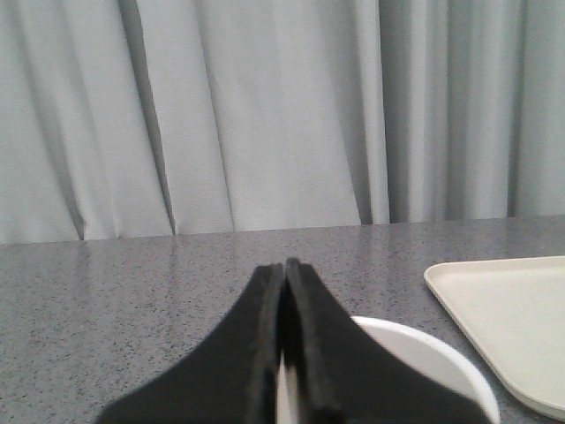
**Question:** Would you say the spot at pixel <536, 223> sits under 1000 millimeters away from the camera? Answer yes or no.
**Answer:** yes

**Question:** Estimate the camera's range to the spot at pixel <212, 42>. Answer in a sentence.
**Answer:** The depth is 615 millimeters.

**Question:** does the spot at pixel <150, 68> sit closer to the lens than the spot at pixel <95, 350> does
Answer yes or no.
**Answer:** no

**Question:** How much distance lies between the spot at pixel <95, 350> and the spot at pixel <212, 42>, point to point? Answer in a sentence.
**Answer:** I get 432 millimeters.

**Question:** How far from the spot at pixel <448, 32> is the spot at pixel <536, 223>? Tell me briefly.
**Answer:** 297 millimeters or so.

